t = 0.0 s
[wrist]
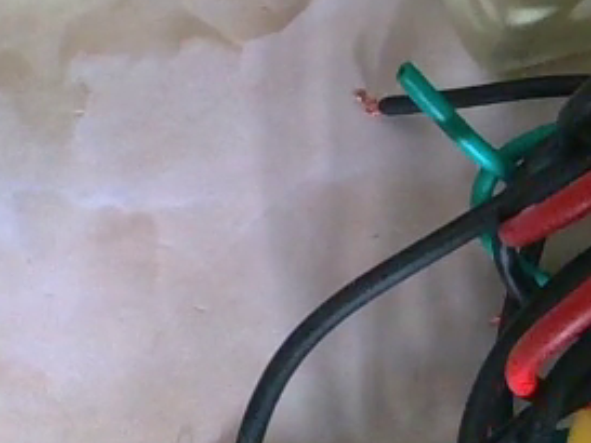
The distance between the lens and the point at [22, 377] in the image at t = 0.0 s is 128 mm.
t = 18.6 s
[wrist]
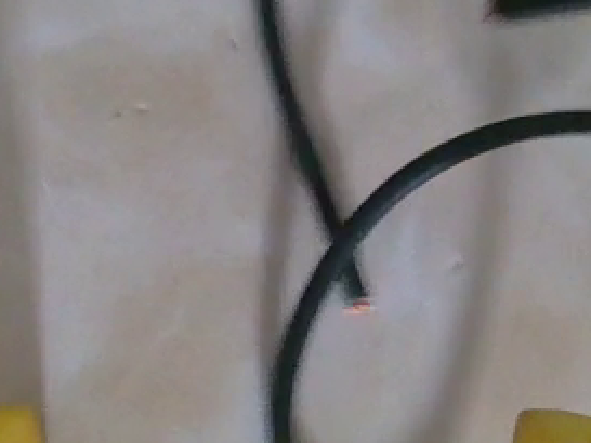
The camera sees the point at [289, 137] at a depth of 116 mm.
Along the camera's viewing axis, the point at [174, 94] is 111 mm out.
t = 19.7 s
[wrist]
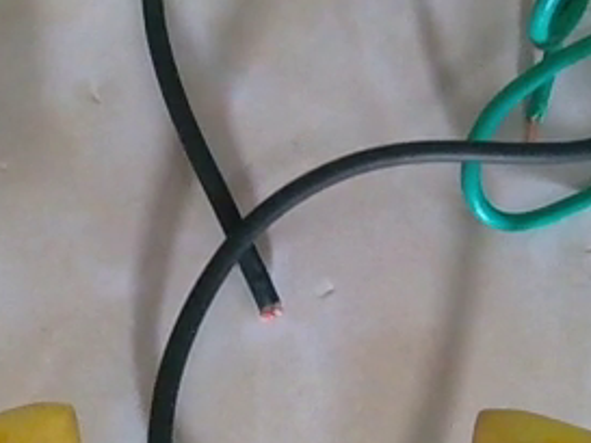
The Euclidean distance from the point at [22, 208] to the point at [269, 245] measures 35 mm.
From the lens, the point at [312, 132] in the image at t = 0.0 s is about 141 mm away.
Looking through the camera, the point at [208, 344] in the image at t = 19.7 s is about 120 mm away.
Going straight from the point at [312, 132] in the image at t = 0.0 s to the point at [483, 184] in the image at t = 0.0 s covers 30 mm.
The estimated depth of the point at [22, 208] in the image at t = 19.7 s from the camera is 114 mm.
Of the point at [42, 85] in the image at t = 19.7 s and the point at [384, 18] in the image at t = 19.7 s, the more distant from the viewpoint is the point at [384, 18] in the image at t = 19.7 s.
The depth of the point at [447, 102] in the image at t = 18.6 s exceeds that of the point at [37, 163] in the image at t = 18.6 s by 23 mm.
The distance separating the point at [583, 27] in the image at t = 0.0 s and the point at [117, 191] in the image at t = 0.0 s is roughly 78 mm.
